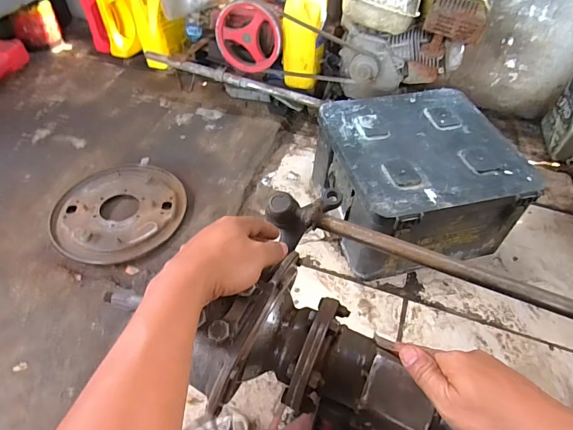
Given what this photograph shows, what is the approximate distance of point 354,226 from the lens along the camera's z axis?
1.655 feet

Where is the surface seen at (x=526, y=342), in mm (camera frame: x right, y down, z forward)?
(479, 254, 775)

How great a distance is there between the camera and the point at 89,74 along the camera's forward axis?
1.25 metres

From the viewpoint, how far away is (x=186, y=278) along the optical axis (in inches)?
11.97

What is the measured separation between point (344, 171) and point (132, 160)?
1.880ft

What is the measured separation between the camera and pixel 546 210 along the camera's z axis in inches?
39.47

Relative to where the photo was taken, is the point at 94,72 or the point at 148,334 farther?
the point at 94,72

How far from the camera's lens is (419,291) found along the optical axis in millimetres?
851

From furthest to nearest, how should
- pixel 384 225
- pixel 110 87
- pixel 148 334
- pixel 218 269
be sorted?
pixel 110 87 > pixel 384 225 > pixel 218 269 > pixel 148 334

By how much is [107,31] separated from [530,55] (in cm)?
126.2

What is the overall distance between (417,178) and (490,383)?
50.2 centimetres

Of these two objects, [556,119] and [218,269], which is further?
[556,119]

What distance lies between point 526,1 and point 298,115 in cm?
66.0

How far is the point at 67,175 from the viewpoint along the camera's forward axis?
0.98 m

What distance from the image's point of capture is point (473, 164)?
777mm

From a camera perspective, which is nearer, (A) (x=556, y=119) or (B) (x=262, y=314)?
(B) (x=262, y=314)

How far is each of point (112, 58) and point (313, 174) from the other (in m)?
0.83

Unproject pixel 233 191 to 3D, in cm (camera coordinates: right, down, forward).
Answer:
(-13.4, -6.0, 97.5)

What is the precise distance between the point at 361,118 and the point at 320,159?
14.9 cm

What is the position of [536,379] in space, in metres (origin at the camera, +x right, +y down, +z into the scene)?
(0.473, 0.311, 0.733)

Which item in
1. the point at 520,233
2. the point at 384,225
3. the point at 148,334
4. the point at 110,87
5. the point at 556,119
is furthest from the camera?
the point at 110,87

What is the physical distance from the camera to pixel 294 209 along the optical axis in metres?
0.53

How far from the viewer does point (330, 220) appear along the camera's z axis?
0.51 metres
